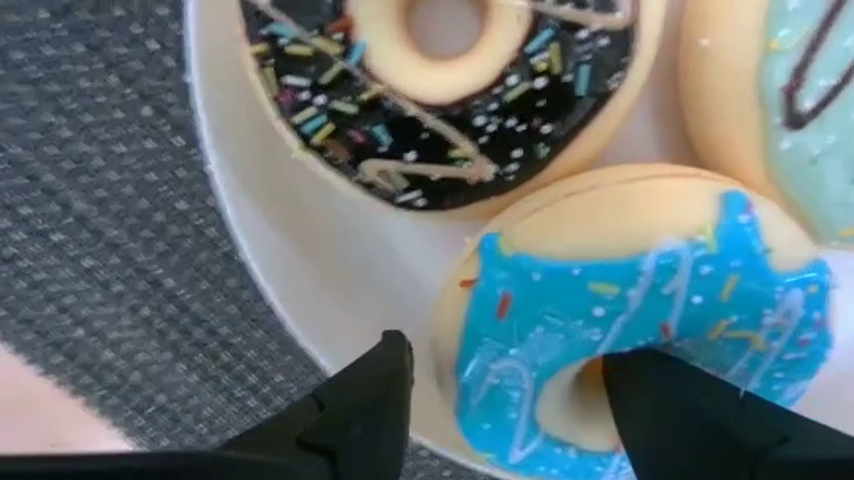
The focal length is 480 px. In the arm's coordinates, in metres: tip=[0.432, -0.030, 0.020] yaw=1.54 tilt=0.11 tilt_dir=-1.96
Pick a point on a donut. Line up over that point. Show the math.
Donut: pixel (638, 339)
Where the gripper would land: (509, 349)
Error right in the picture ≈ 0.023 m
Error up in the picture ≈ 0.014 m
Picture right, in the arm's axes = (cos(yaw), sin(yaw)) = (cos(1.54), sin(1.54)) = (0.031, 1.000)
Picture up, in the arm's axes = (-sin(yaw), cos(yaw)) = (-1.000, 0.031)
Move = error right * picture right + error up * picture up = 0.023 * (0.031, 1.000) + 0.014 * (-1.000, 0.031) = (-0.013, 0.023) m
Goal = tip + move = (0.432, -0.030) + (-0.013, 0.023) = (0.419, -0.007) m
Distance to move = sqrt((-0.013)^2 + 0.023^2) = 0.026 m
Already lined up (within 0.02 m)? 0.026 >= 0.02, so no
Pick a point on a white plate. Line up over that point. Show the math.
White plate: pixel (309, 287)
Where the gripper would land: (509, 349)
Error right in the picture ≈ -0.050 m
Error up in the picture ≈ 0.010 m
Picture right, in the arm's axes = (cos(yaw), sin(yaw)) = (cos(1.54), sin(1.54)) = (0.031, 1.000)
Picture up, in the arm's axes = (-sin(yaw), cos(yaw)) = (-1.000, 0.031)
Move = error right * picture right + error up * picture up = -0.050 * (0.031, 1.000) + 0.010 * (-1.000, 0.031) = (-0.012, -0.050) m
Goal = tip + move = (0.432, -0.030) + (-0.012, -0.050) = (0.420, -0.080) m
Distance to move = sqrt((-0.012)^2 + (-0.050)^2) = 0.051 m
Already lined up (within 0.02 m)? 0.051 >= 0.02, so no
